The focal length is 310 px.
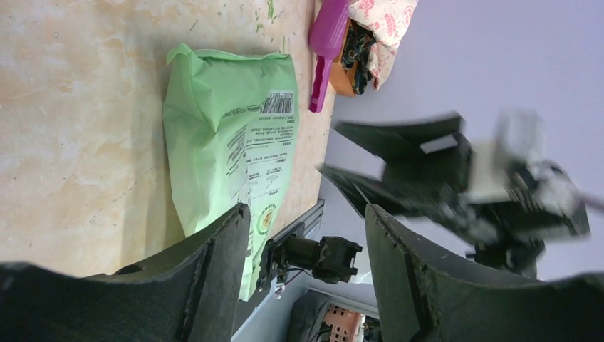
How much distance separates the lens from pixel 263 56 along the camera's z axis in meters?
0.323

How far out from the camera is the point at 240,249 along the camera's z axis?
124 mm

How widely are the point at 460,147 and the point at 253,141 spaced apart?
22.1 cm

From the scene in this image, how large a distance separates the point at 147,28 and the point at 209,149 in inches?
3.90

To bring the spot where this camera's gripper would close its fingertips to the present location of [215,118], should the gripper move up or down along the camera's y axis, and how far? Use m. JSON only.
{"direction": "up", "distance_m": 0.060}

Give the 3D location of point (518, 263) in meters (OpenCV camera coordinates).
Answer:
(0.216, 0.095, 0.311)

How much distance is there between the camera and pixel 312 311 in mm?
801

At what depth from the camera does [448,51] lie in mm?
819

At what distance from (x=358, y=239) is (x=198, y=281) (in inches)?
35.55

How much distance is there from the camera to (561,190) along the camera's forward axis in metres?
0.248

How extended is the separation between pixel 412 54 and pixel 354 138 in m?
0.637

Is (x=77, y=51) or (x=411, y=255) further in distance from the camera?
(x=77, y=51)

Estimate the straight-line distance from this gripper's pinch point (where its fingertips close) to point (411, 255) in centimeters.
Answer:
7.1

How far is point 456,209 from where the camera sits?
257 mm

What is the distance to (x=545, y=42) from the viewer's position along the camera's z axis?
75.1cm

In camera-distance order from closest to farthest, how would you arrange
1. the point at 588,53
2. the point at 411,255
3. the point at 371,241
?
1. the point at 411,255
2. the point at 371,241
3. the point at 588,53

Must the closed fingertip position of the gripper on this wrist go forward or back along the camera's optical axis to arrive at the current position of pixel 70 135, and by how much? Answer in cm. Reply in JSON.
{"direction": "forward", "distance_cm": 4.0}

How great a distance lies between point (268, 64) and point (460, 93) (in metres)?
0.669

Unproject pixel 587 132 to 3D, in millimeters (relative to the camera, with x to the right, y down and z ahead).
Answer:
(685, -95, 741)

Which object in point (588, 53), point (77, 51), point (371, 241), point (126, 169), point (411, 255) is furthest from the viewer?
point (588, 53)

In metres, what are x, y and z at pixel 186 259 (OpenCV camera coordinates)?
(-0.031, 0.023, 0.080)

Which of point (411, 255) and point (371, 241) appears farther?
point (371, 241)

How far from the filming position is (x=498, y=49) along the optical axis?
0.783m

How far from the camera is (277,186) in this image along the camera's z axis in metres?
0.447

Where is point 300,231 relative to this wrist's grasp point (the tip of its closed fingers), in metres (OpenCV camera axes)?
(-0.014, 0.125, 0.584)

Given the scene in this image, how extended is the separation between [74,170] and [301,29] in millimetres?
418
